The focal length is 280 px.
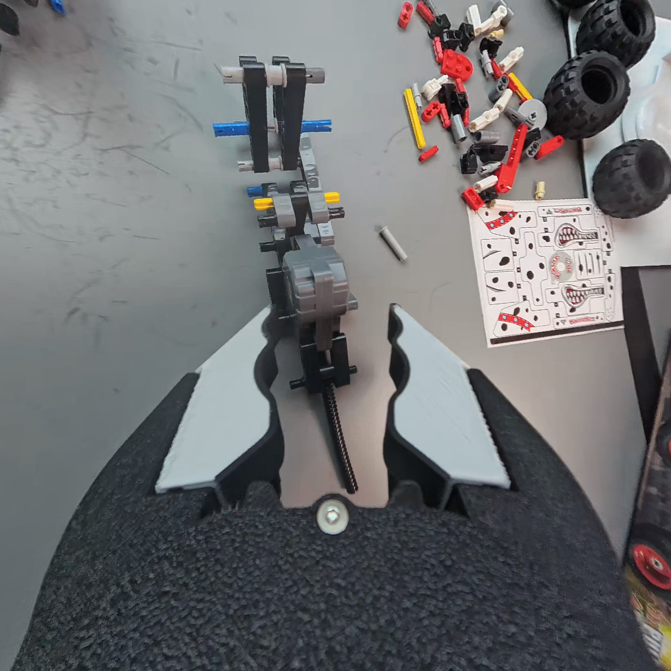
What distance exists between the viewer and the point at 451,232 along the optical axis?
0.198 metres

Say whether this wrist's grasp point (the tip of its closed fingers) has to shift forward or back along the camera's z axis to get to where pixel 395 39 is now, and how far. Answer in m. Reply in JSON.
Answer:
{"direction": "forward", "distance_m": 0.042}

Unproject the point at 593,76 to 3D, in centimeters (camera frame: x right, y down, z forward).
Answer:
(19.2, -19.3, 20.9)

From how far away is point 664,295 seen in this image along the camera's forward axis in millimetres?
247

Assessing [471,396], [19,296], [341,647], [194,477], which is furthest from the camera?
[19,296]

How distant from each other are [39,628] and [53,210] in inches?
6.90

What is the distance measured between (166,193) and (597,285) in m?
0.313

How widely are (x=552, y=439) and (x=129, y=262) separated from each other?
30.1 cm

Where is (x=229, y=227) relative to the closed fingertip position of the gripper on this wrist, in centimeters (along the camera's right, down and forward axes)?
(-6.1, -4.8, 0.9)

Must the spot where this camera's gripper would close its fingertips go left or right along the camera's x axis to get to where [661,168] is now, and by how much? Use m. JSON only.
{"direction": "right", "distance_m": 0.245}

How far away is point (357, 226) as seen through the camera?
181 mm

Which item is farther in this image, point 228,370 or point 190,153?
point 190,153

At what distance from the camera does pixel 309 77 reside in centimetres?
11.3

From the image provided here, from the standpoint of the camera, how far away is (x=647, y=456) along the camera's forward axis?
22.7cm

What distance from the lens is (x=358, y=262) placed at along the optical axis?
0.180 m

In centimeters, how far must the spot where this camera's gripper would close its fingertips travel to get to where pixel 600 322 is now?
22.4

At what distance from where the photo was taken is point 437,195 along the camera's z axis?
197 mm

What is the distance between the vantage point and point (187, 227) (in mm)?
157

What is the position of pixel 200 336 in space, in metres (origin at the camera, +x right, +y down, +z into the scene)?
(-0.075, 0.001, 0.155)

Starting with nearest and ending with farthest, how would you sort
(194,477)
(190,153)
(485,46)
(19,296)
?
1. (194,477)
2. (19,296)
3. (190,153)
4. (485,46)

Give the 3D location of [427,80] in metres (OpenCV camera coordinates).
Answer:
(0.065, -0.180, 0.199)

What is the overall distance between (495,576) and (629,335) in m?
0.293

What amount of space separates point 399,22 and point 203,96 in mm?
146

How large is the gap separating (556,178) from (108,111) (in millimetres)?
305

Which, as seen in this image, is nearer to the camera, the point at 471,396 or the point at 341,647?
the point at 341,647

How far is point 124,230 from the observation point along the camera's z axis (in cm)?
14.9

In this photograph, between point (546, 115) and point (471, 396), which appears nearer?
point (471, 396)
